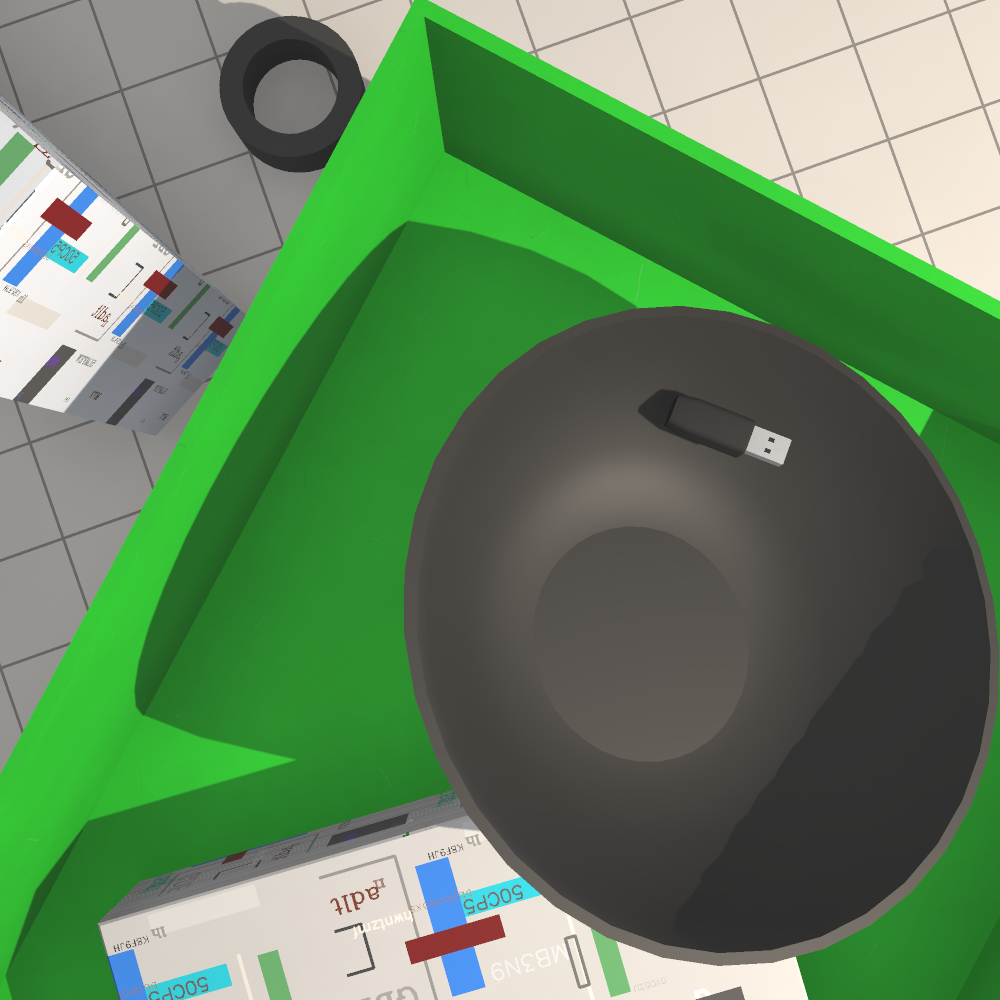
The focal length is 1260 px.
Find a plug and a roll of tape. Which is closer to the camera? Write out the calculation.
Plug: pixel (724, 430), depth ≈ 37.0 cm
Roll of tape: pixel (274, 51), depth ≈ 42.8 cm
Comparison: 37.0 < 42.8
Closer: plug
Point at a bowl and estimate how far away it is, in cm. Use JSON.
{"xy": [701, 638], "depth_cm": 38.9}
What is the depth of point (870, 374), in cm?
43.2
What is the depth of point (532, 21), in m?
0.440
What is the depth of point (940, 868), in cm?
43.2
